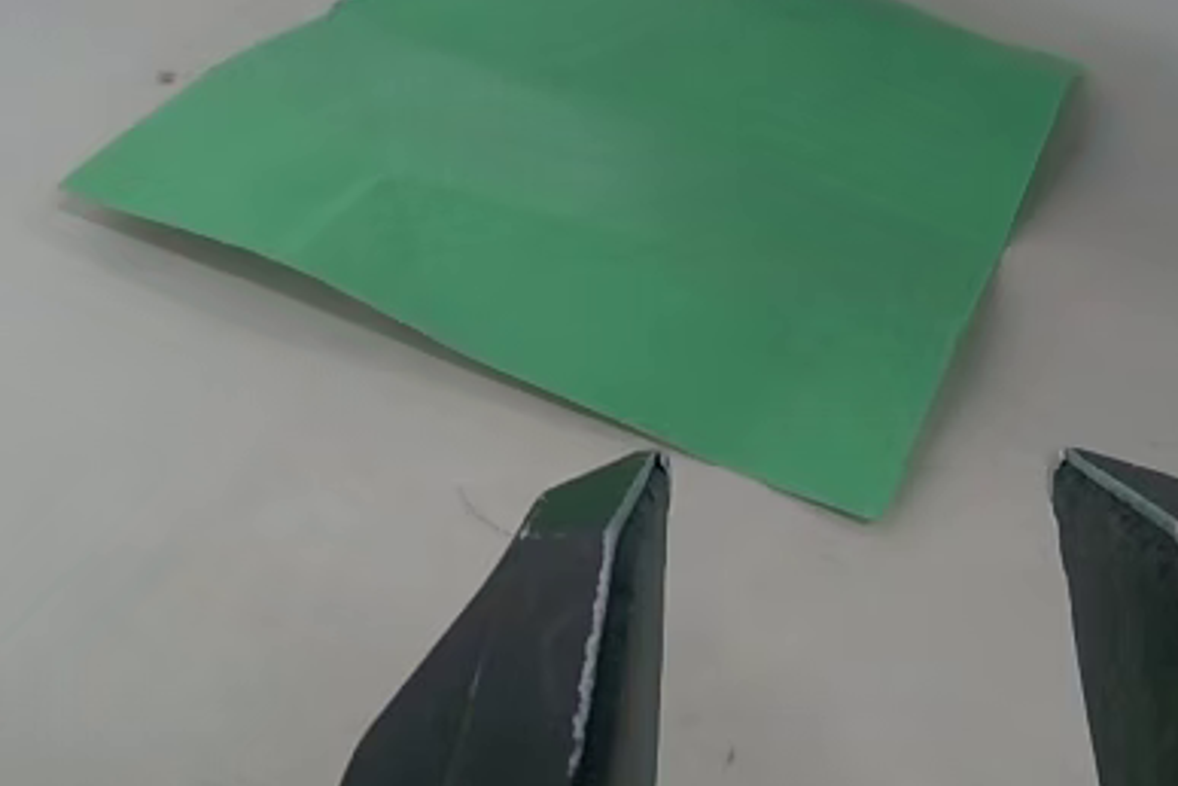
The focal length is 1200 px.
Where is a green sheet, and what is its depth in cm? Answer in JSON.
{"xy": [528, 159], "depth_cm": 21.4}
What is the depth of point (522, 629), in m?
0.069
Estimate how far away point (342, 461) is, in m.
0.175
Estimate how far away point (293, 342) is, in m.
0.188
